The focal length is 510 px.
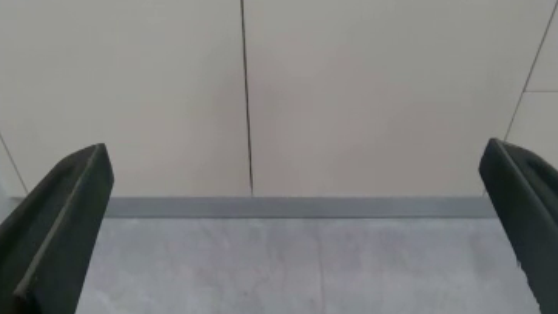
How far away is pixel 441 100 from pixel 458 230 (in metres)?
0.340

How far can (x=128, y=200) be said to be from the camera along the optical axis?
0.992 m

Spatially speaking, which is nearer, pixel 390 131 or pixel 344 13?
pixel 344 13

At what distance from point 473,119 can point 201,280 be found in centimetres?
54.9

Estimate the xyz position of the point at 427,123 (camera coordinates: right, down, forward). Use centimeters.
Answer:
(23.1, -5.2, 81.0)

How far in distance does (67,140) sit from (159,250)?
284mm

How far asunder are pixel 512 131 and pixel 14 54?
769mm

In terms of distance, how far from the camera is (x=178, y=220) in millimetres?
1035

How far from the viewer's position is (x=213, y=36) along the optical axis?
0.703 metres

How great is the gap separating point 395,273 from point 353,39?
454mm

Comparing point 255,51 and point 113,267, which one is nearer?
point 255,51

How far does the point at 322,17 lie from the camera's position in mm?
688

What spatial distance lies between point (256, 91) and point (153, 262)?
0.412 m

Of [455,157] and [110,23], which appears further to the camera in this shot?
[455,157]

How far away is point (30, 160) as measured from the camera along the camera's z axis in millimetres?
850

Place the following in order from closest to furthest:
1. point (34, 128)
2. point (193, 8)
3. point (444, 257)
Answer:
point (193, 8) → point (34, 128) → point (444, 257)

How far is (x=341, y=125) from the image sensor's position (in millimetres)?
811

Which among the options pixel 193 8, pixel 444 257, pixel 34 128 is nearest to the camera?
pixel 193 8

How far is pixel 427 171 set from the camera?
0.880 meters

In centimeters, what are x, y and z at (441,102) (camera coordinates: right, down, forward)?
(24.4, -8.3, 78.2)

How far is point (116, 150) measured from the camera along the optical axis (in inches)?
33.03

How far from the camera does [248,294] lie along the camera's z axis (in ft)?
2.948

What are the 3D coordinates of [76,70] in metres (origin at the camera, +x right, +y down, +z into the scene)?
(-0.301, -0.128, 0.733)
